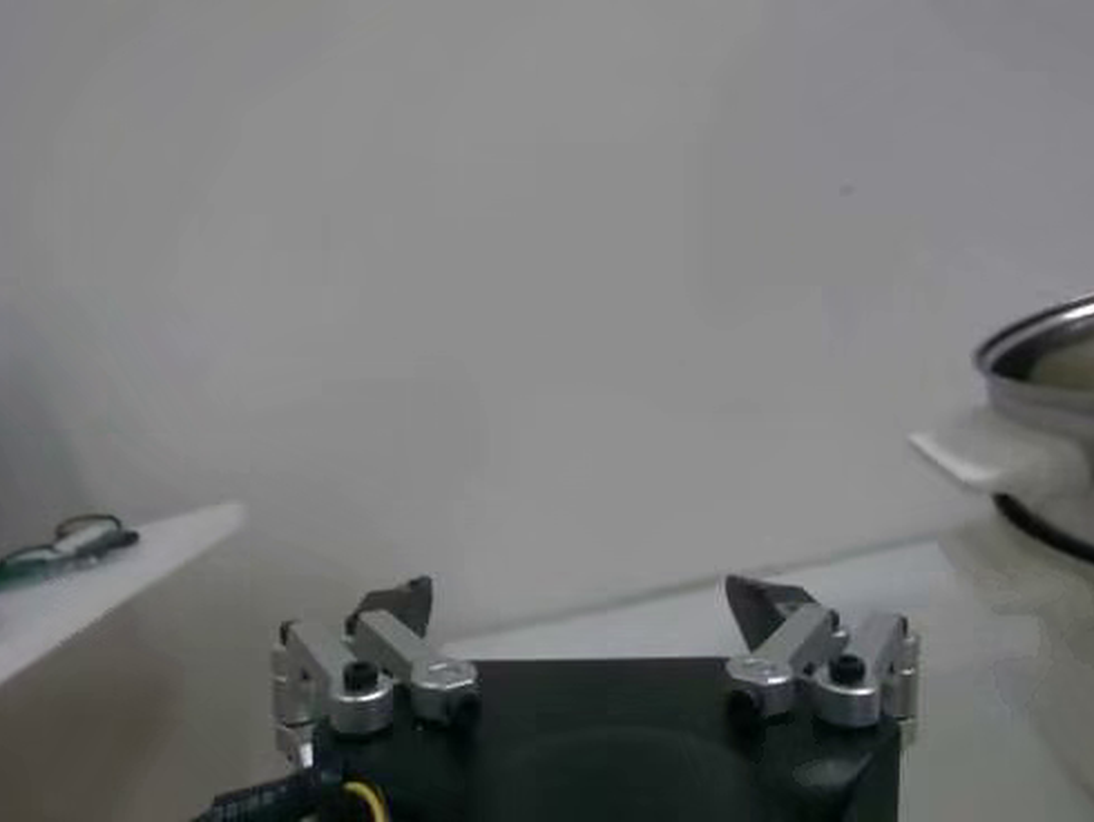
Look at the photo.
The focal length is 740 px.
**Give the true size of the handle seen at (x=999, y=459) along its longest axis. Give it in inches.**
I make the handle seen at (x=999, y=459) about 2.8 in.

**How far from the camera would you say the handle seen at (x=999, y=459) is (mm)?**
311 mm, roughly.

